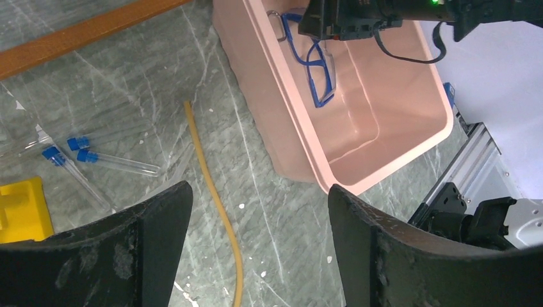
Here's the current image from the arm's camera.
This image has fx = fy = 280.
Prompt: Is the pink bin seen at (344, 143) located at the right of the gripper, in this picture?
A. No
B. Yes
Response: B

Prompt: What is the forward (approach-axis) distance from the jaw tips to the pink bin?
A. 31 centimetres
B. 45 centimetres
C. 21 centimetres
Response: C

